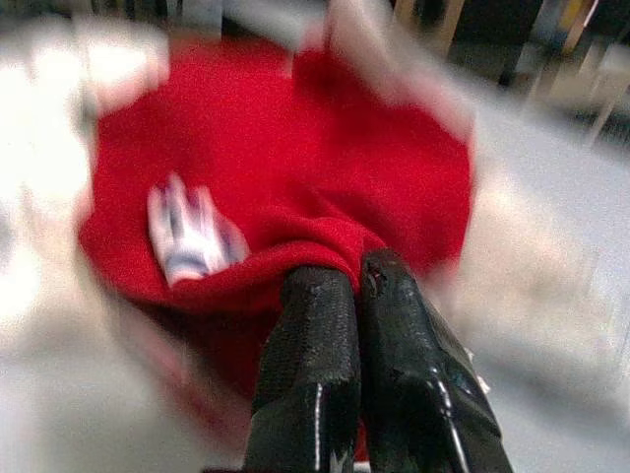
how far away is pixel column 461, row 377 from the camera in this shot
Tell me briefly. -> Roughly 0.060 meters.
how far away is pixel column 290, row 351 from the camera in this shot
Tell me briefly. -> Roughly 0.061 meters.
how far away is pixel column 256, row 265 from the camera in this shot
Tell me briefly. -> Roughly 0.088 meters.
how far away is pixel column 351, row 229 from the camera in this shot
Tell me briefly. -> Roughly 0.092 meters.
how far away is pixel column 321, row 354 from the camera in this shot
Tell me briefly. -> Roughly 0.060 meters.
